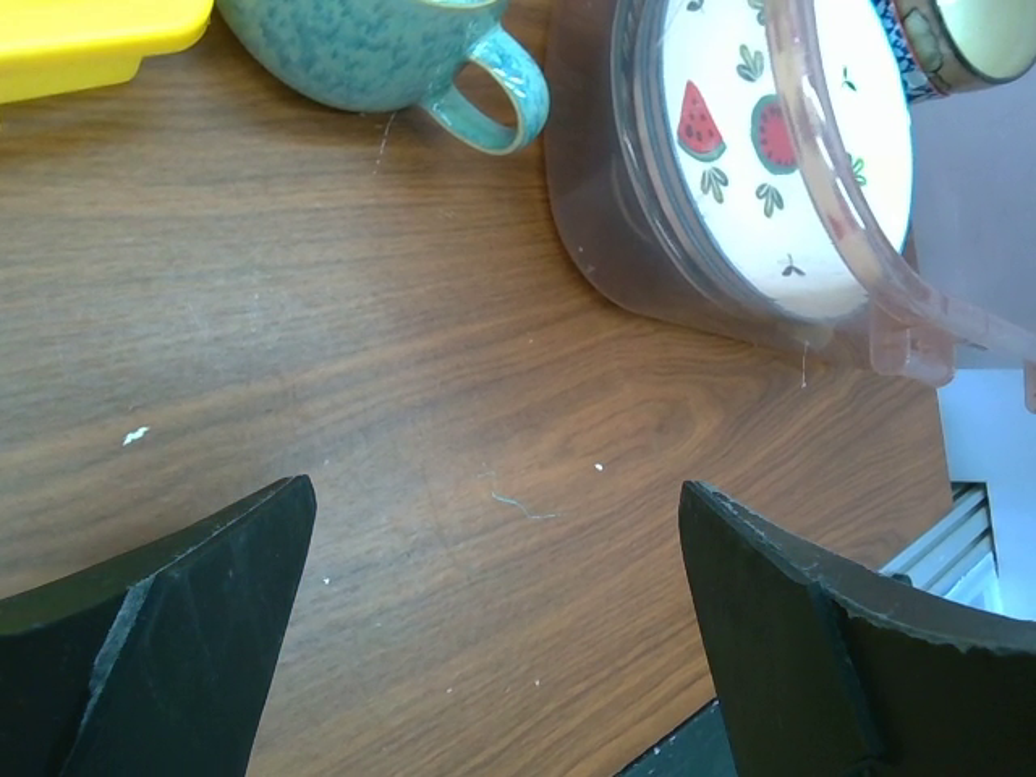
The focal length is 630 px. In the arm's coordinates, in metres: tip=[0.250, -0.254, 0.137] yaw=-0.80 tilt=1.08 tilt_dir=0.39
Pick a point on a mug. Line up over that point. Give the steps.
Mug: at (353, 55)
Going straight down, the gripper lands at: (322, 483)
Offset right in the picture: about -0.014 m, ignoring height (the point only appears right of the landing spot because of the viewpoint)
Offset up in the picture: about 0.143 m
Picture right, in the arm's axes = (cos(yaw), sin(yaw)) = (cos(-0.80), sin(-0.80)) = (0.697, -0.717)
Picture up, in the arm's axes = (-sin(yaw), cos(yaw)) = (0.717, 0.697)
Move = offset right * picture right + offset up * picture up = -0.014 * (0.697, -0.717) + 0.143 * (0.717, 0.697) = (0.093, 0.110) m
Target = tip + move = (0.250, -0.254) + (0.093, 0.110) = (0.343, -0.144) m
Distance to move = sqrt(0.093^2 + 0.110^2) = 0.144 m
Lined up to begin with (within 0.02 m)? 0.144 >= 0.02, so no
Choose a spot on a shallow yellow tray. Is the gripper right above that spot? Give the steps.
Shallow yellow tray: at (59, 44)
Going straight down, the gripper lands at: (322, 483)
Offset right in the picture: about -0.091 m
Offset up in the picture: about 0.112 m
Picture right, in the arm's axes = (cos(yaw), sin(yaw)) = (cos(-0.80), sin(-0.80)) = (0.697, -0.717)
Picture up, in the arm's axes = (-sin(yaw), cos(yaw)) = (0.717, 0.697)
Move = offset right * picture right + offset up * picture up = -0.091 * (0.697, -0.717) + 0.112 * (0.717, 0.697) = (0.017, 0.143) m
Target = tip + move = (0.250, -0.254) + (0.017, 0.143) = (0.267, -0.111) m
Distance to move = sqrt(0.017^2 + 0.143^2) = 0.144 m
Lined up (within 0.02 m)? 0.144 >= 0.02, so no
